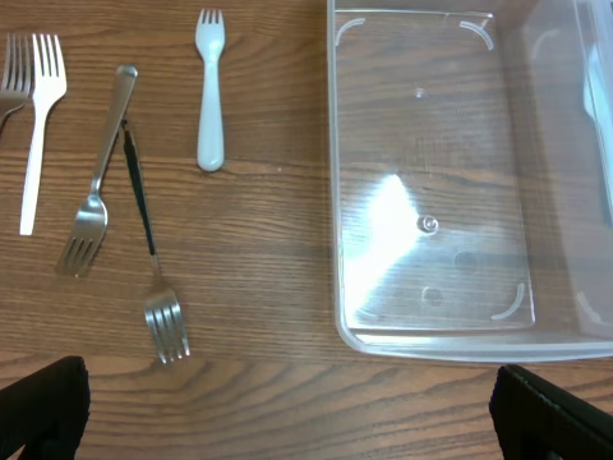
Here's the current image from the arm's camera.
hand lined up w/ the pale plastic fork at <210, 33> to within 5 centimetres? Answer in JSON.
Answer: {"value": false}
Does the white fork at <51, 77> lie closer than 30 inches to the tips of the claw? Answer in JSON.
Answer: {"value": true}
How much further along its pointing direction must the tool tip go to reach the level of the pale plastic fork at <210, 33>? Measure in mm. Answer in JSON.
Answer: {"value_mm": 338}
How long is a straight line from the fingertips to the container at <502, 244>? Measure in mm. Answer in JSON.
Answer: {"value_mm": 300}
